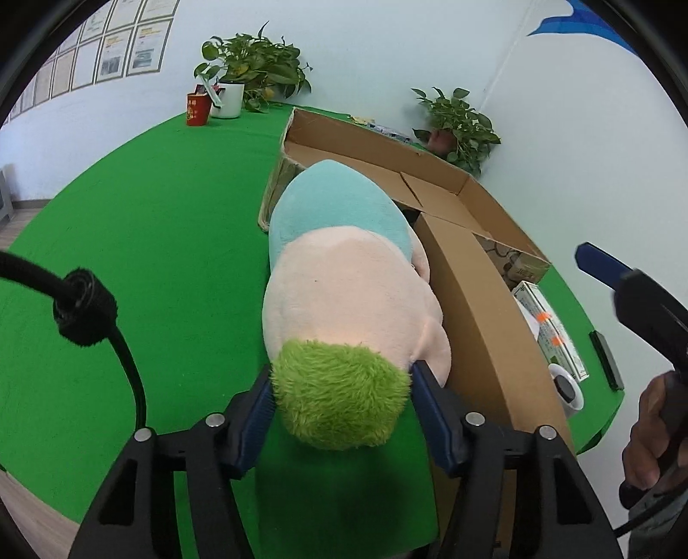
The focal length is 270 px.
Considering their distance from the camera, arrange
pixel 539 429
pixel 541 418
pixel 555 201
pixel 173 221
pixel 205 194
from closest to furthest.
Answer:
pixel 539 429
pixel 541 418
pixel 173 221
pixel 205 194
pixel 555 201

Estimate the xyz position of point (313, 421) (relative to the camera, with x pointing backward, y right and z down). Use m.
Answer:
(-0.090, -0.011, 0.045)

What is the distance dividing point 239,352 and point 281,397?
0.080m

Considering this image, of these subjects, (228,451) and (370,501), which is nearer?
(228,451)

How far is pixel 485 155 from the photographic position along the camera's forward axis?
3.185ft

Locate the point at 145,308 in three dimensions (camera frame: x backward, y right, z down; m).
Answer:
(-0.152, -0.143, 0.008)

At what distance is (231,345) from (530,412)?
18.7 cm

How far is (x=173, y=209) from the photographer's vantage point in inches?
9.04

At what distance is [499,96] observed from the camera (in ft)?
2.788

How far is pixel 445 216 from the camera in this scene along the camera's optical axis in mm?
448

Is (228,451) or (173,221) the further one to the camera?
(173,221)

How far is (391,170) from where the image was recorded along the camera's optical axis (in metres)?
0.556

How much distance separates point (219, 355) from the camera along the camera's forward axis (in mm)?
154

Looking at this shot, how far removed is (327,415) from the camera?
9.0 cm

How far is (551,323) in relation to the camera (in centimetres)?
27.4

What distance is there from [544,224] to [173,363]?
1.033 metres

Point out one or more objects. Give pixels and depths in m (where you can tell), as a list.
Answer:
- open cardboard box [430, 172]: 0.577 m
- white carton [551, 327]: 0.270 m
- small white cup [568, 387]
- plush toy [344, 279]: 0.113 m

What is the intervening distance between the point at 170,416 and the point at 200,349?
0.049 meters
